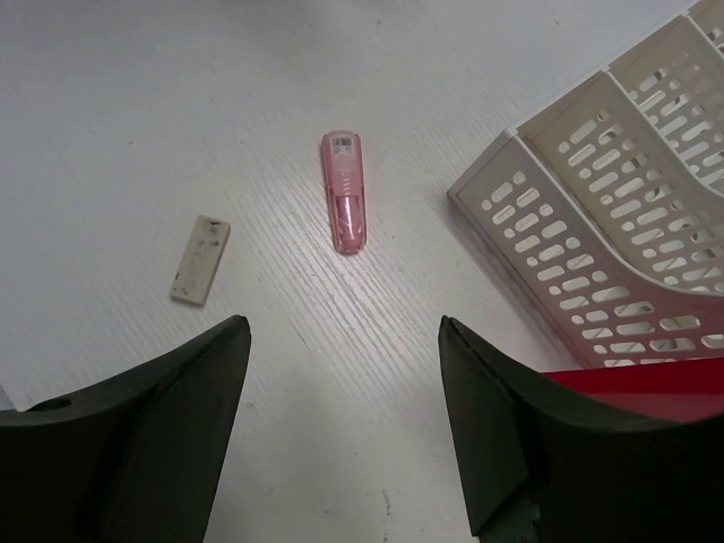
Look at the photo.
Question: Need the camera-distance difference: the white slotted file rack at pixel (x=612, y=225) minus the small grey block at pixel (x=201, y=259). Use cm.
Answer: 5 centimetres

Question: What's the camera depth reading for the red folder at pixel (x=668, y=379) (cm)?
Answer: 16 centimetres

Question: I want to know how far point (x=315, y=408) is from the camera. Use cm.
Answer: 28 centimetres

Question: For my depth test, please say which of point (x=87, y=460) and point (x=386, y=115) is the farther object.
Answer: point (x=386, y=115)

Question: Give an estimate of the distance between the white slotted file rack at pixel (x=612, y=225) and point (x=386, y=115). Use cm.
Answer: 19 centimetres

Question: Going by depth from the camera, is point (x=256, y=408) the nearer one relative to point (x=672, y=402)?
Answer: no

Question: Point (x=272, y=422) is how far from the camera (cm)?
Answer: 27 centimetres

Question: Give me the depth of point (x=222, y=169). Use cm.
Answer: 30 centimetres

